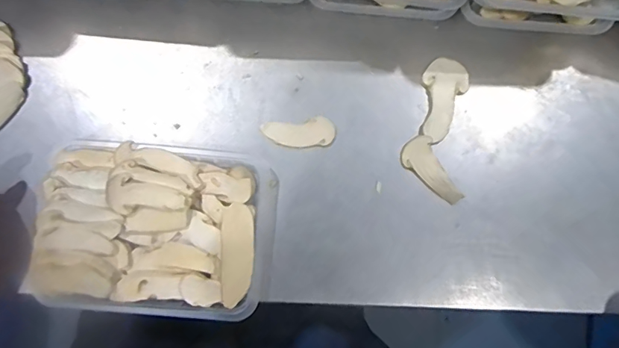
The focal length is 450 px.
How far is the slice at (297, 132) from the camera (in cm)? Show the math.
Endpoints: (264, 135), (336, 129)
Physical size ~ 6.4 cm
Apparent size = sqrt((336 - 264)**2 + (135 - 129)**2) = 72 px
Distance = focal length * physical size / apparent size = 450 * 6.4 / 72 = 40.0 cm
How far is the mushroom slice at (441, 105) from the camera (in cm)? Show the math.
Endpoints: (455, 60), (421, 133)
Physical size ~ 7.2 cm
Apparent size = sqrt((455 - 421)**2 + (133 - 60)**2) = 81 px
Distance = focal length * physical size / apparent size = 450 * 7.2 / 81 = 40.0 cm
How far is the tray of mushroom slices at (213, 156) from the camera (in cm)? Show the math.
Endpoints: (24, 276), (269, 275)
Physical size ~ 20.1 cm
Apparent size = sqrt((269 - 24)**2 + (276 - 275)**2) = 245 px
Distance = focal length * physical size / apparent size = 450 * 20.1 / 245 = 36.9 cm
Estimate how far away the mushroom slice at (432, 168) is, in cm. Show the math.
Endpoints: (414, 137), (453, 204)
Physical size ~ 6.7 cm
Apparent size = sqrt((453 - 414)**2 + (204 - 137)**2) = 78 px
Distance = focal length * physical size / apparent size = 450 * 6.7 / 78 = 38.7 cm
